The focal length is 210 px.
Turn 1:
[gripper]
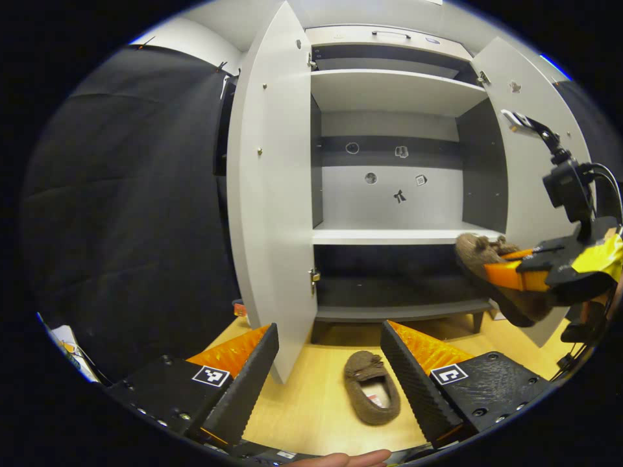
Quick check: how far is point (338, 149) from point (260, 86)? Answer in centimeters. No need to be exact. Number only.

47

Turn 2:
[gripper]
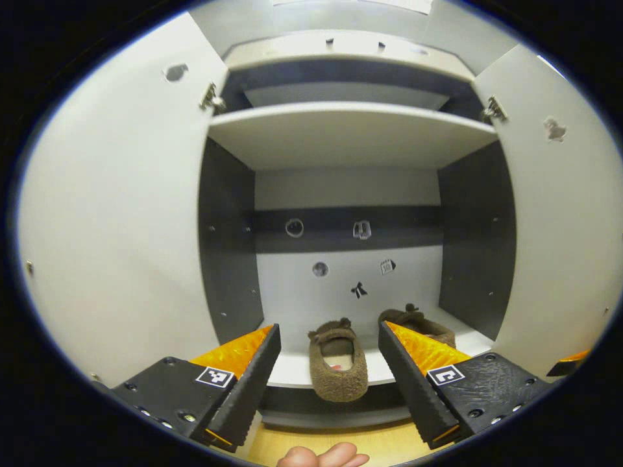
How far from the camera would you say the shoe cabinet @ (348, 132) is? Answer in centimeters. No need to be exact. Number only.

31

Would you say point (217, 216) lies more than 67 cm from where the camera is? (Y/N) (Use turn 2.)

N

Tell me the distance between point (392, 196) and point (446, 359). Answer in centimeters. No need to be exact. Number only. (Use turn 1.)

60

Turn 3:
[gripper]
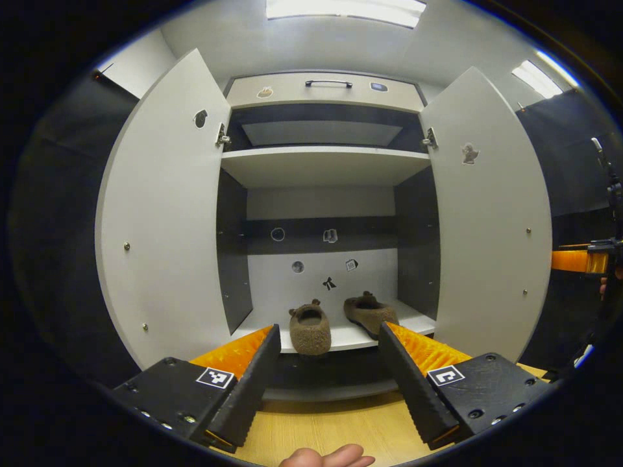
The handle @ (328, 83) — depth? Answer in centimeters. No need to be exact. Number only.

39

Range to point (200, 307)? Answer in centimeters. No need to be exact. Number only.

28

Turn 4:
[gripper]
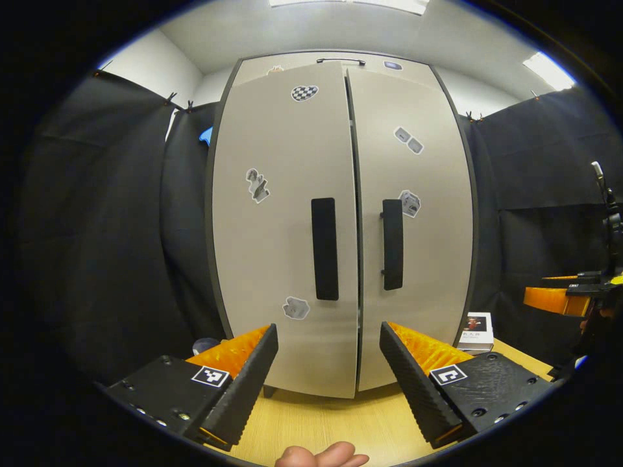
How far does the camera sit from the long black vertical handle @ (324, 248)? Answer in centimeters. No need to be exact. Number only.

27

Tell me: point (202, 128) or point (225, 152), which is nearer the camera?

point (225, 152)

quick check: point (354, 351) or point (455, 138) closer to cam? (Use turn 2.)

point (354, 351)

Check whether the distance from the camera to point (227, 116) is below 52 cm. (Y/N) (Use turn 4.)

Y

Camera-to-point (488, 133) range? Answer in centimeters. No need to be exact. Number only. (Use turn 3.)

21

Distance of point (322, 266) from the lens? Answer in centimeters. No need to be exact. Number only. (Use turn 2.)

47

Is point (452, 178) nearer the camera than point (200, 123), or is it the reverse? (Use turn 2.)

point (200, 123)

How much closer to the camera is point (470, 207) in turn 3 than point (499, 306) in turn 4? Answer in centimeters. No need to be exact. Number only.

44

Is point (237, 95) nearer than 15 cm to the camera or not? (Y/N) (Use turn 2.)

N

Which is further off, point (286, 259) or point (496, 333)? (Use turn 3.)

point (286, 259)

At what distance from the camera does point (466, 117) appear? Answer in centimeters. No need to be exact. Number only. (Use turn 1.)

42

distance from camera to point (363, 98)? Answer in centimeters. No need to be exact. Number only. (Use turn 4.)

26

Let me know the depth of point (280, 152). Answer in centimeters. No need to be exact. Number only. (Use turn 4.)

28

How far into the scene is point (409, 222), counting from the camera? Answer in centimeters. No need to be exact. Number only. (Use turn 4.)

28

